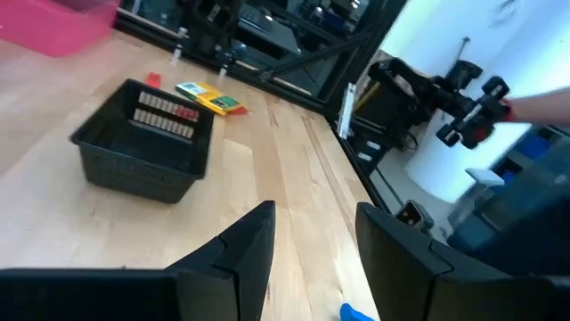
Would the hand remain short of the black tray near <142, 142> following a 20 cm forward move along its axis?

yes

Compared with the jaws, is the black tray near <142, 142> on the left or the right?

left

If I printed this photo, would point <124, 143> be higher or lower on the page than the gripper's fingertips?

higher

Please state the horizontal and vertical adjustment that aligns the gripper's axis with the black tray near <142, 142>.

left: 19.3 cm and down: 4.3 cm

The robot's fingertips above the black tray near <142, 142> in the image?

no

